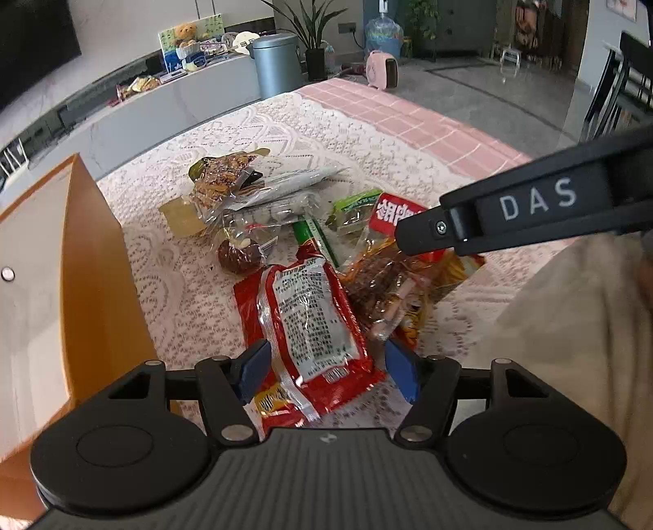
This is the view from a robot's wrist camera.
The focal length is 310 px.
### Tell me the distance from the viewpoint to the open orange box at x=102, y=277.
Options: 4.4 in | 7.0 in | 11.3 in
7.0 in

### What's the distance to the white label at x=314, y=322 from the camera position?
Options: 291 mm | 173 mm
173 mm

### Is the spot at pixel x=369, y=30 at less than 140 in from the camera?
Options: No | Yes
Yes

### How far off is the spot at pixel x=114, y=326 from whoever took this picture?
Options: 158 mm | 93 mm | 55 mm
158 mm

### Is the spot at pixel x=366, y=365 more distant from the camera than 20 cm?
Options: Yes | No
No

